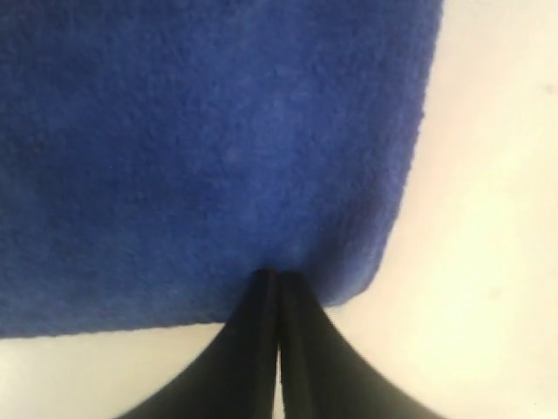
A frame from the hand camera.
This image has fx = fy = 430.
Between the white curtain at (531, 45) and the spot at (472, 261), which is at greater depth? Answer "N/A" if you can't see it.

N/A

